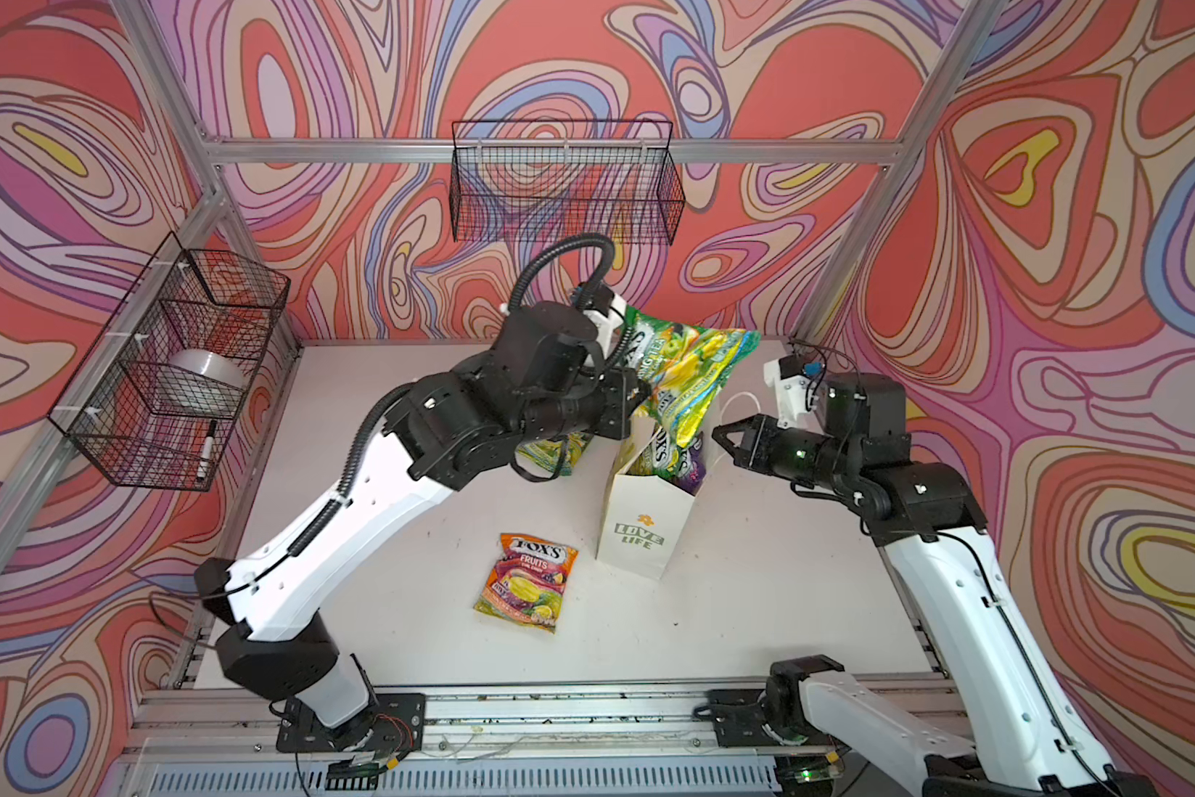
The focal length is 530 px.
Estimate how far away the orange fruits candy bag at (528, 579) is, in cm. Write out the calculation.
Physical span ≈ 12.6 cm
Opposite edges: (490, 568), (565, 590)
Apparent span = √((565 − 490)² + (590 − 568)²) = 78 px
Distance = focal length × physical span / apparent span = 530 × 12.6 / 78 = 85.6 cm
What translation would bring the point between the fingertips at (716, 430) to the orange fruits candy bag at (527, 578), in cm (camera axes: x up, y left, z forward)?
-24.4, 25.3, 13.4
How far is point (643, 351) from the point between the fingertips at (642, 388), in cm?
4.4
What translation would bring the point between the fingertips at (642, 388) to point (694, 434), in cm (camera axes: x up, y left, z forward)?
-4.6, -3.6, -6.8
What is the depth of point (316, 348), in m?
1.252
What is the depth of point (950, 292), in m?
0.837
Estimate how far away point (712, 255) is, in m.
1.125
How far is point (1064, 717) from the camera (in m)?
0.383
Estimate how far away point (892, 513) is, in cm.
46.7
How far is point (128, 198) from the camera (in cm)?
75.9
